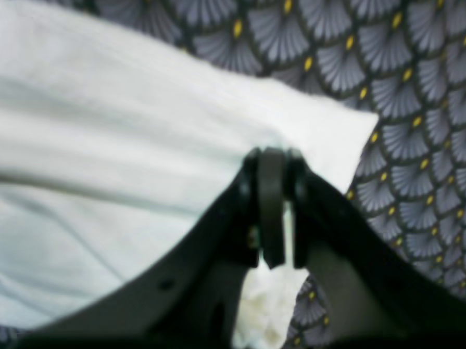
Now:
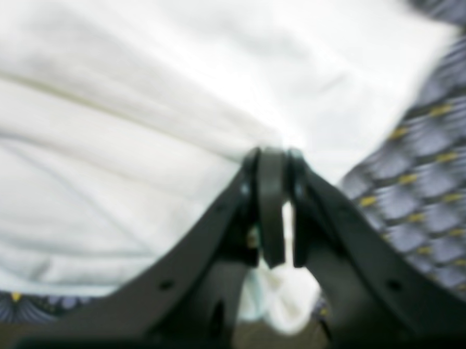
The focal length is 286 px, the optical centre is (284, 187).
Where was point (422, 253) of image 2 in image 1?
hidden
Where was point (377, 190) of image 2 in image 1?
hidden
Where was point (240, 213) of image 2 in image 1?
on the gripper
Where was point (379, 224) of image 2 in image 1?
hidden
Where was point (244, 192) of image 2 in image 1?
on the gripper
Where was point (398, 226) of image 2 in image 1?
hidden
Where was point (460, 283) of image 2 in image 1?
hidden
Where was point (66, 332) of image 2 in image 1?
on the gripper
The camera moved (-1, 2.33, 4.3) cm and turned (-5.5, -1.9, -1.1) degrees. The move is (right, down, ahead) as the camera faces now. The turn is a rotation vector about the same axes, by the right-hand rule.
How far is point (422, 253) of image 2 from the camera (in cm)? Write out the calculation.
In image 1: hidden, so can't triangulate
Depth by eye ≈ 19.0 cm
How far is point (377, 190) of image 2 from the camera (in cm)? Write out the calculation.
In image 1: hidden, so can't triangulate
Depth by eye ≈ 15.8 cm
